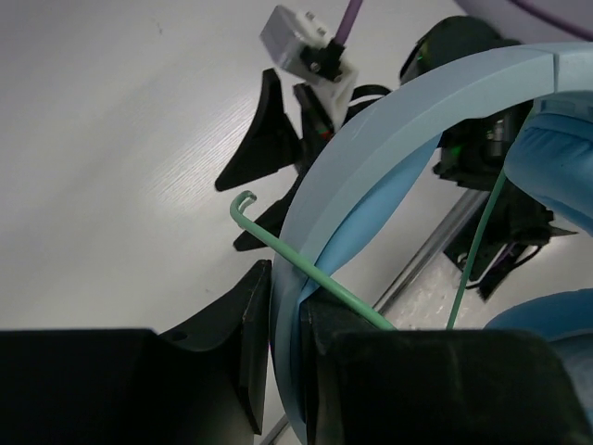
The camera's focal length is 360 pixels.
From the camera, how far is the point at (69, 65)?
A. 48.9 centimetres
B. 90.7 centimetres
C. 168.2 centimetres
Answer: A. 48.9 centimetres
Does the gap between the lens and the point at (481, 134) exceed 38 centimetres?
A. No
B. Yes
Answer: A. No
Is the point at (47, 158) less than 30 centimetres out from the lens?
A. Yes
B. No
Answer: B. No
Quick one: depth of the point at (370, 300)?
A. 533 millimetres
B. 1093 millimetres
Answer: A. 533 millimetres
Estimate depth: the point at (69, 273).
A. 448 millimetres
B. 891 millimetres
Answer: A. 448 millimetres
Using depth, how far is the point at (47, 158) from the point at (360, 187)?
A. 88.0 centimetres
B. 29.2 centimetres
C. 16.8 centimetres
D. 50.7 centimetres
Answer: D. 50.7 centimetres
